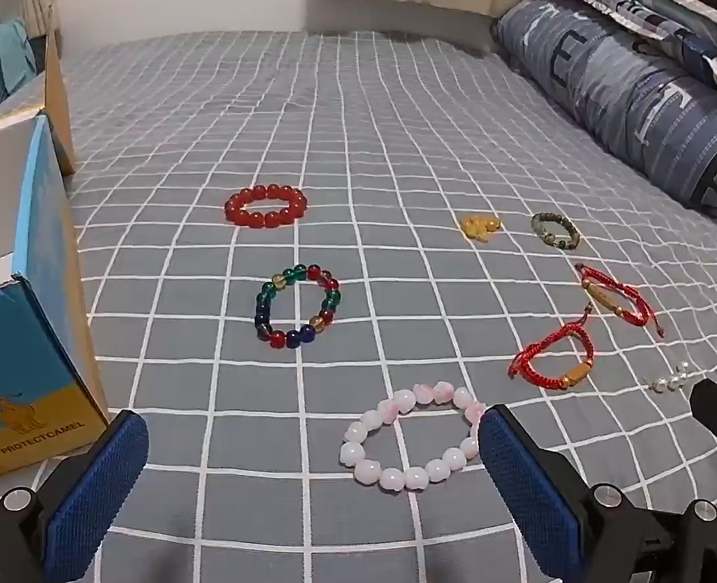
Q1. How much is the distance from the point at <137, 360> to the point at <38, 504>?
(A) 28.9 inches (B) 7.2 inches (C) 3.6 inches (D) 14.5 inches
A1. B

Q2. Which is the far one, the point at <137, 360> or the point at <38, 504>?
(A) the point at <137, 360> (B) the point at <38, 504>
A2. A

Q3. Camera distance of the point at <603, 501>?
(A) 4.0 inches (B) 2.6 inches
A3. B

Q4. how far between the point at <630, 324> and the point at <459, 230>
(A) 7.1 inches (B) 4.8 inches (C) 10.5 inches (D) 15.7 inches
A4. A

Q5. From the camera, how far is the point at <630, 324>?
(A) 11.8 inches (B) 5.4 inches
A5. A

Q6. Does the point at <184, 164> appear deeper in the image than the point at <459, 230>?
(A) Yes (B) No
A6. A

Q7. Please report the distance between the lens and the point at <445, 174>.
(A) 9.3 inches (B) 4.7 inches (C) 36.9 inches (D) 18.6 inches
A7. D

